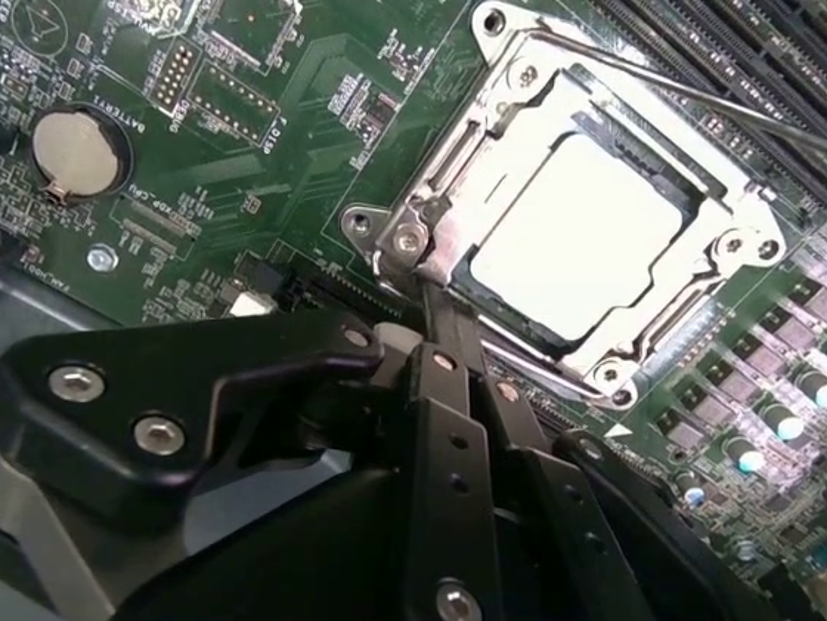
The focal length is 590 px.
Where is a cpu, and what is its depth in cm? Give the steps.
Location: (589, 238)
Edges: (525, 315), (635, 172)
Apparent size = √((635 − 525)² + (315 − 172)²) = 180 px
True size ≈ 4.4 cm
Distance from the camera = focal length × true size ÷ apparent size = 590 × 4.4 ÷ 180 = 14.4 cm
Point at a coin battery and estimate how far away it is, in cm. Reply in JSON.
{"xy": [74, 151], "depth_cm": 14.1}
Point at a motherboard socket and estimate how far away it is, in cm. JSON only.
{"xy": [725, 185], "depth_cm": 14.9}
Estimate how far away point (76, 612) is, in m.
0.065
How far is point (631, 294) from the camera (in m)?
0.158
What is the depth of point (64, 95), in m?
0.141
